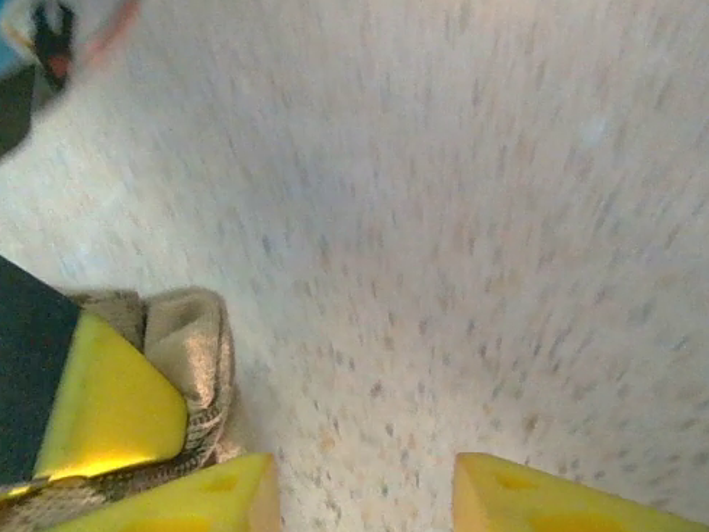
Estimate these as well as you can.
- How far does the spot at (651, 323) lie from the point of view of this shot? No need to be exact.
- About 13cm from the camera.
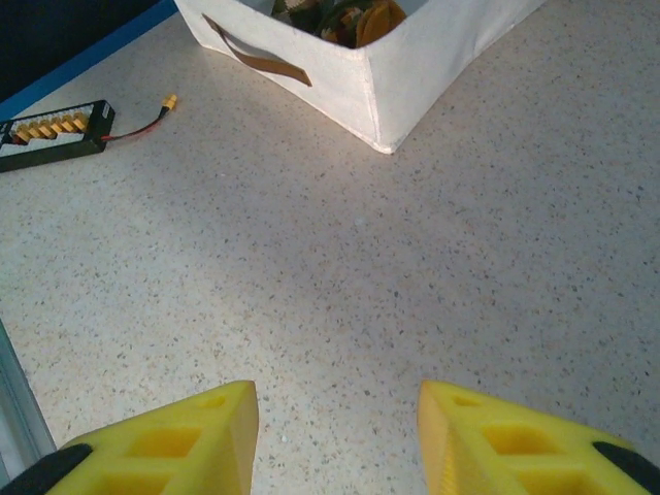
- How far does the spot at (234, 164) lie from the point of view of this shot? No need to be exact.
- About 40cm from the camera.
